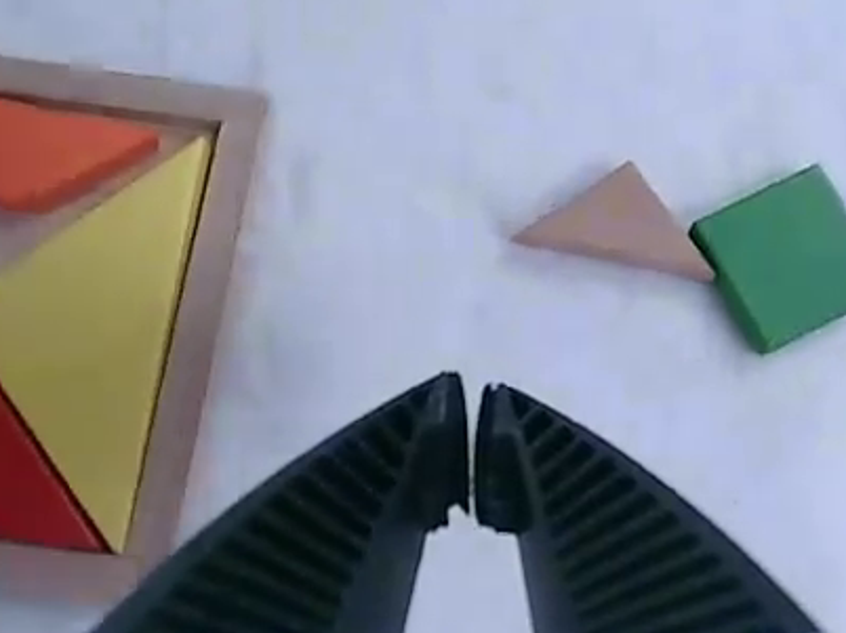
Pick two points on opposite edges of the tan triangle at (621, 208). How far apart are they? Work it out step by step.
Real span ≈ 2.4 cm
Edge pixels: (611, 262), (631, 163)
Span in pixels = sqrt((631 - 611)^2 + (262 - 163)^2) = 101 px
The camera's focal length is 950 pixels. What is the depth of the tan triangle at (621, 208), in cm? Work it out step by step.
Distance = focal length * real span / span in pixels = 950 * 2.4 / 101 = 22.6 cm
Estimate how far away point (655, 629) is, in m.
0.083
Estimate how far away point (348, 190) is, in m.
0.229
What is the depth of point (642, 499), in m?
0.101
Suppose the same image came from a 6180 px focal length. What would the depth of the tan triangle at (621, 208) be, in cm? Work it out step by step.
Distance = focal length * real span / span in pixels = 6180 * 2.4 / 101 = 146.9 cm
